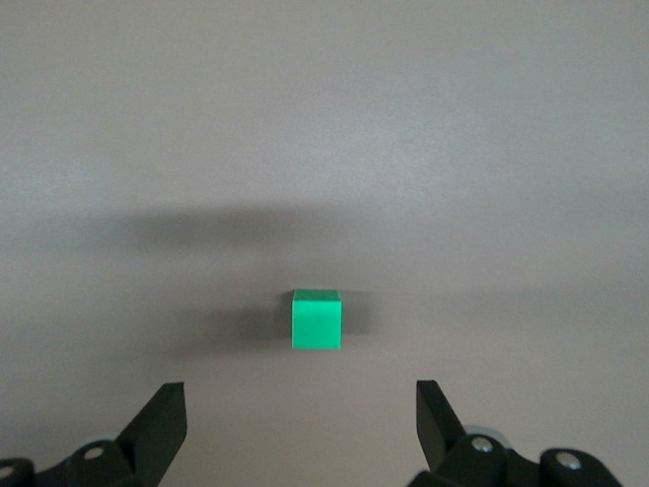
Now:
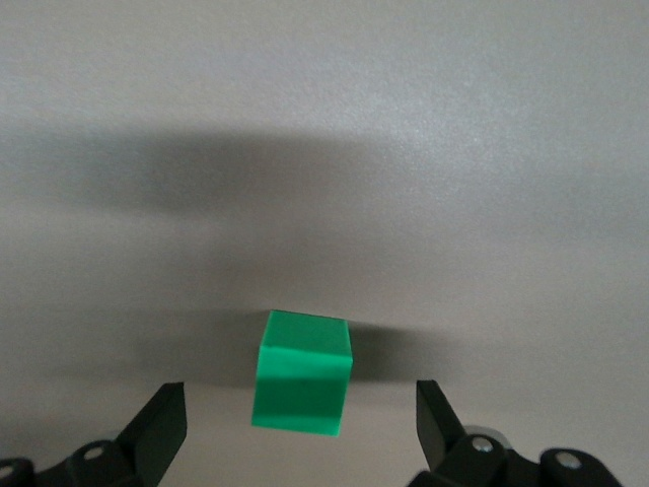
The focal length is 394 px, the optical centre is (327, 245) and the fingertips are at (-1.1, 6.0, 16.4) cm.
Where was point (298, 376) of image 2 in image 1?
[314, 314]
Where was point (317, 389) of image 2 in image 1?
[326, 321]
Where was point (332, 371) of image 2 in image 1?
[332, 311]
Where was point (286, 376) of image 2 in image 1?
[308, 314]
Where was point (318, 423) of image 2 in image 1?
[329, 341]
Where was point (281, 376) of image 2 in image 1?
[305, 314]
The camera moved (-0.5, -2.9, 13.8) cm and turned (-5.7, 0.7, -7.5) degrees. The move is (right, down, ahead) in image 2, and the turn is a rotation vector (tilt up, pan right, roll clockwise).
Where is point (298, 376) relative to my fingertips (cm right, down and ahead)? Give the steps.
In image 1: (314, 314)
Lens distortion: small
With the camera's turn undone = (314, 314) rotated by (5.7, -0.7, 7.5) degrees = (303, 272)
Parallax in y = 272 - 376 = -104 px
Pixels from centre = 272 - 245 = 27 px
Depth = (focal length * move down - pixels from centre * move ahead) / parallax = (394 * (-2.9) - 27 * 13.8) / (-104) = (-1142.6 - 372.6) / (-104) = -1515.2 / (-104) = 14.6 cm
Right of the camera = (x - centre x) * depth / focal length = (298 - 327) * 14.6 / 394 = -1.1 cm
Down from the camera = (y - centre y) * depth / focal length = (376 - 245) * 14.6 / 394 = 4.9 cm
Offset = (right, down, depth) - fingertips = (-1.1, 4.9, 14.6) - (-1.1, 6.0, 16.4) = (0.0, -1.1, -1.8) cm
If I closed now, would that point be between the fingertips? maybe
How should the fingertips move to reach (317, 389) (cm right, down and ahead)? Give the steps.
In image 1: (326, 321)
Lens distortion: small
With the camera's turn undone = (326, 321) rotated by (5.7, -0.7, 7.5) degrees = (314, 280)
Parallax in y = 280 - 389 = -109 px
Pixels from centre = 280 - 245 = 35 px
Depth = (focal length * move down - pixels from centre * move ahead) / parallax = (394 * (-2.9) - 35 * 13.8) / (-109) = (-1142.6 - 483) / (-109) = -1625.6 / (-109) = 14.9 cm
Right of the camera = (x - centre x) * depth / focal length = (317 - 327) * 14.9 / 394 = -0.4 cm
Down from the camera = (y - centre y) * depth / focal length = (389 - 245) * 14.9 / 394 = 5.4 cm
Offset = (right, down, depth) - fingertips = (-0.4, 5.4, 14.9) - (-1.1, 6.0, 16.4) = (0.7, -0.6, -1.5) cm
If I closed now, would that point be between the fingertips? yes
